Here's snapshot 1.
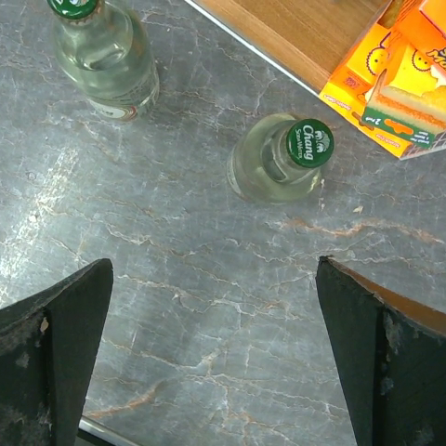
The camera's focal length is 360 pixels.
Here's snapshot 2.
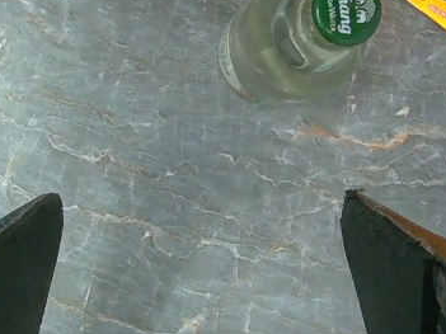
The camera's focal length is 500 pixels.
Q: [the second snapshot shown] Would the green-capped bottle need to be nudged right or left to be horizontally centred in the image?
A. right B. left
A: B.
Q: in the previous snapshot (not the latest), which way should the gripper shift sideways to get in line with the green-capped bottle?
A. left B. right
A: A.
